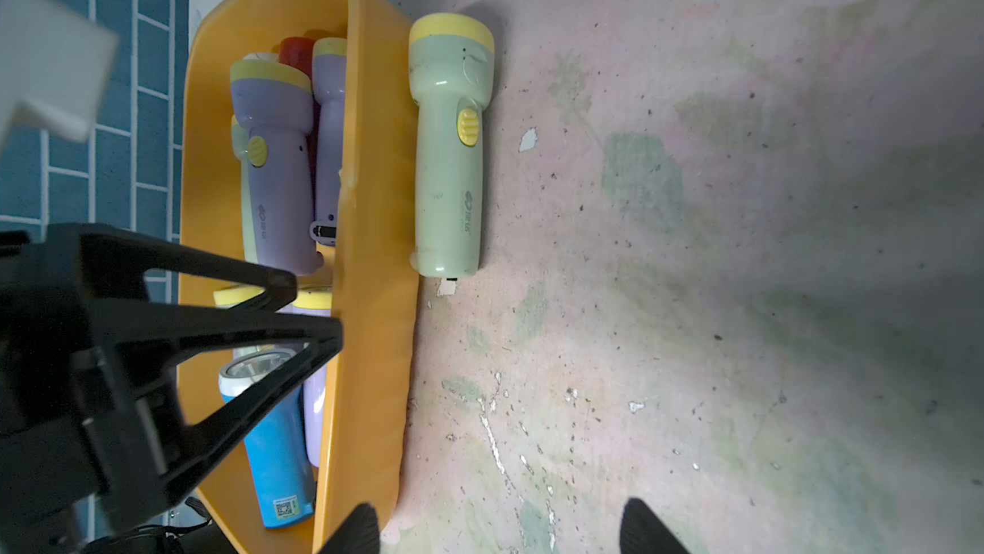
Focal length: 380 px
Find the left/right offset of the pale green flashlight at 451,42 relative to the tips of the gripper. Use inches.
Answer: Left 0.8 inches.
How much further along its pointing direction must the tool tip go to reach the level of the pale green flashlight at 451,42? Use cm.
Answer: 15.8 centimetres.
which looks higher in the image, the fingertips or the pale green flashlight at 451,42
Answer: The pale green flashlight at 451,42.
